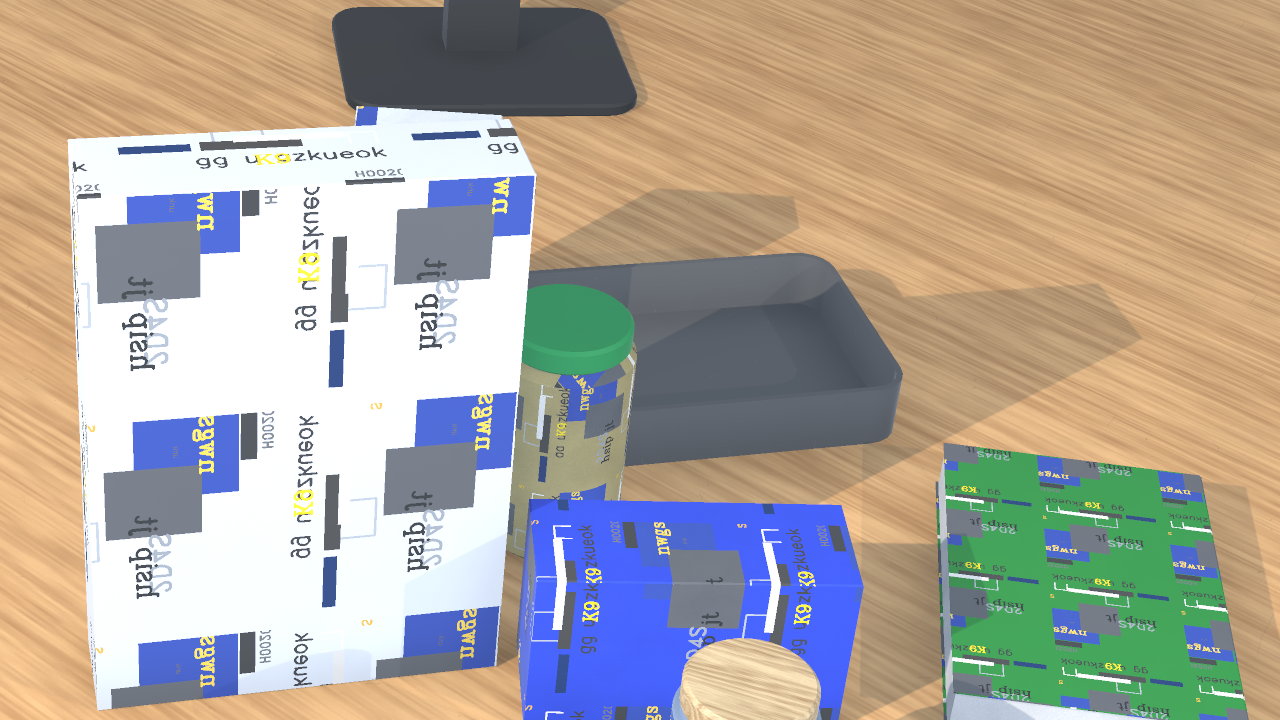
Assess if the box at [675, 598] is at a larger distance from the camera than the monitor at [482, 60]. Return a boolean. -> False
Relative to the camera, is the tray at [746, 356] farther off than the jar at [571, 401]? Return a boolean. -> True
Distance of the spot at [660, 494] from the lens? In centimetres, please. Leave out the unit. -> 139
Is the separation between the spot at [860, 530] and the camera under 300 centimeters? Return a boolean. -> True
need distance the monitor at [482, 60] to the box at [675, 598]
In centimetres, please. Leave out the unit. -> 74
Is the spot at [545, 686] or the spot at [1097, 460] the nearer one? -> spot at [545, 686]
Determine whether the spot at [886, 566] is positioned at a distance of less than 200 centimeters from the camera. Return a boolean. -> True
